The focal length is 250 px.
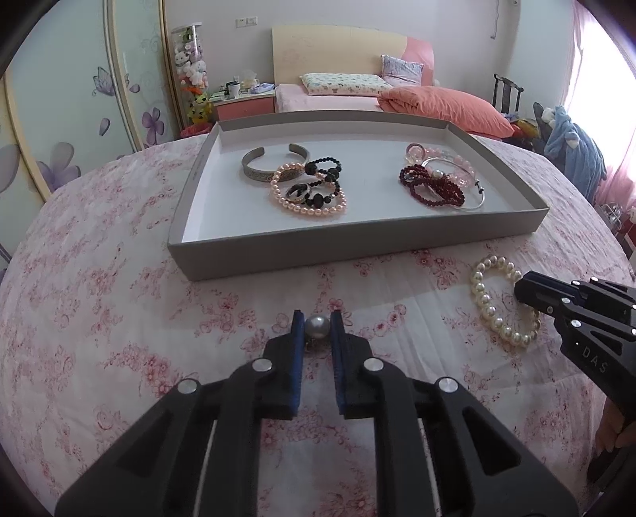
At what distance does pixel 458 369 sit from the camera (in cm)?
11.0

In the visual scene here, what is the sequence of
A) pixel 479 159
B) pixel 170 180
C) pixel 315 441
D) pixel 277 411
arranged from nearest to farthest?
1. pixel 277 411
2. pixel 315 441
3. pixel 170 180
4. pixel 479 159

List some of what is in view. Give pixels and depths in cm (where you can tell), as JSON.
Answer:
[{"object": "grey tray", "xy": [358, 245], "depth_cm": 14.3}, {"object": "orange pillow", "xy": [441, 107], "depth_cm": 90.4}, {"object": "pink pearl bracelet", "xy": [305, 210]}, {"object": "pink flowered cloth", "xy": [99, 318]}, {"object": "silver cuff", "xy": [258, 169], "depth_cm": 22.5}]

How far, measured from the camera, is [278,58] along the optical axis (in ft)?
4.772

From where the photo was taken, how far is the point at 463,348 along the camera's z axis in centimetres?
11.7

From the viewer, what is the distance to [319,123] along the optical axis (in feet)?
0.879

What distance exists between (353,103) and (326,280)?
1.541 metres

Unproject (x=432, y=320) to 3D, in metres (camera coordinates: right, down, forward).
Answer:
(0.068, 0.036, 0.130)

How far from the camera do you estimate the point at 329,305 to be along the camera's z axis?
13.7 cm

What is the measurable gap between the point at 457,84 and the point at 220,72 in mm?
2383

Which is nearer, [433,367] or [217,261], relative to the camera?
[433,367]

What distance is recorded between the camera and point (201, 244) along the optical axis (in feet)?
0.390

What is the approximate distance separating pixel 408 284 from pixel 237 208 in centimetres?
14.0

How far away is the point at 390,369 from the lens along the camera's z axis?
0.239ft

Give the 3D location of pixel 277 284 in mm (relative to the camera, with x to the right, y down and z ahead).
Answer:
(-24, 15, 145)

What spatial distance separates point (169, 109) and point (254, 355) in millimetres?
2193

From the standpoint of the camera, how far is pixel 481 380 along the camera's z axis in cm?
10.3

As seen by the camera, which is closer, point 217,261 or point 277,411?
point 277,411
